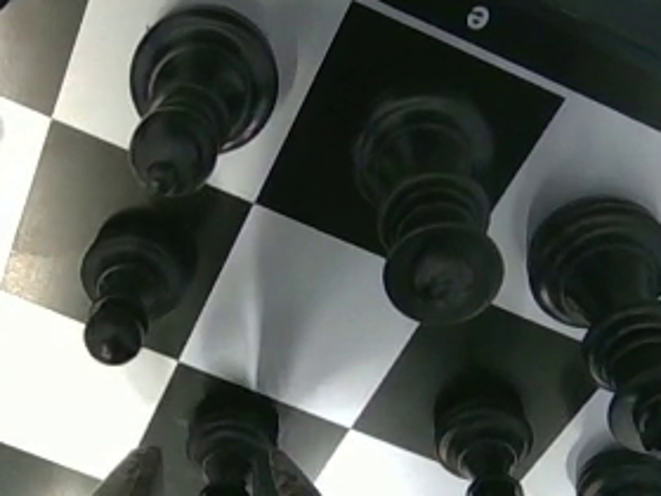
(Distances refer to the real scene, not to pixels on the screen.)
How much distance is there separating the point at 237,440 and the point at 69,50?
0.218 feet

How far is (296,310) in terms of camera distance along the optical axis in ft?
0.479

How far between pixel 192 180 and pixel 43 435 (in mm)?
80

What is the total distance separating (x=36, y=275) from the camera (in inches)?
5.63

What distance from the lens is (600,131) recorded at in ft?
0.434

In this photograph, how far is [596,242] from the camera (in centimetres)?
13.1

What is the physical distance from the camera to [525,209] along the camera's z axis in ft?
0.452

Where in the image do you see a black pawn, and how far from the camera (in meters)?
[234, 431], 0.151 meters

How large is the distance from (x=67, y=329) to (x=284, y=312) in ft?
0.118

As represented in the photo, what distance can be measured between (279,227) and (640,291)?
0.050 meters

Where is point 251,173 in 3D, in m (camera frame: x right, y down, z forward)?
(-0.012, -0.010, 0.135)

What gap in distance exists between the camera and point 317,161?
134 millimetres

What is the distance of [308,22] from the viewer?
0.410 ft

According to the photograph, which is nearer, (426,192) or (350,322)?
(426,192)

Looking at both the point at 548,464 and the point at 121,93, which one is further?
the point at 548,464

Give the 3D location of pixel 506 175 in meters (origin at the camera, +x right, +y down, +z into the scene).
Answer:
(0.024, -0.010, 0.135)

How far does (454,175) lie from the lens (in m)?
0.109

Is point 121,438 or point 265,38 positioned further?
point 121,438
